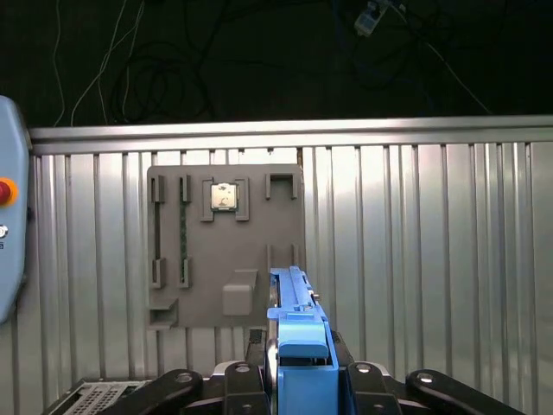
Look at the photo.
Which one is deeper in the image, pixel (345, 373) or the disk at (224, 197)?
disk at (224, 197)
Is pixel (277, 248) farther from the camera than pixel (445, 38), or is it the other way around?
pixel (445, 38)
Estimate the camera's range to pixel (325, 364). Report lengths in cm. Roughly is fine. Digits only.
12
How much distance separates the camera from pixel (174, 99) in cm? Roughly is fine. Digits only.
130
